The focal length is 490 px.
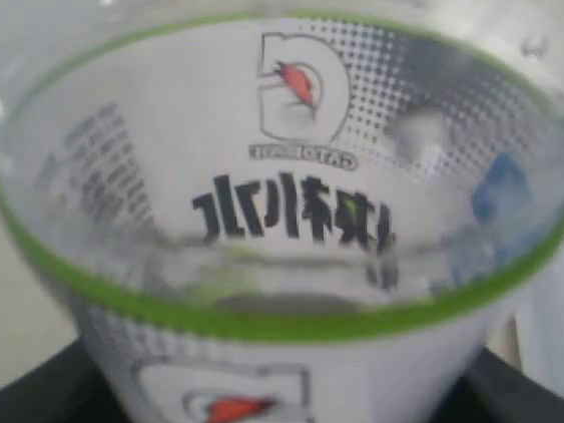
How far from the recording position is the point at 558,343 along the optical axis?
0.18 meters

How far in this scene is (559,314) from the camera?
190 millimetres

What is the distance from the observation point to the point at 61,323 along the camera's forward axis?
0.22 m

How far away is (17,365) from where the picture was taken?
20.9cm

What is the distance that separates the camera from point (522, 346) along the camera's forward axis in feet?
0.60

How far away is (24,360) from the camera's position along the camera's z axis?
210 mm
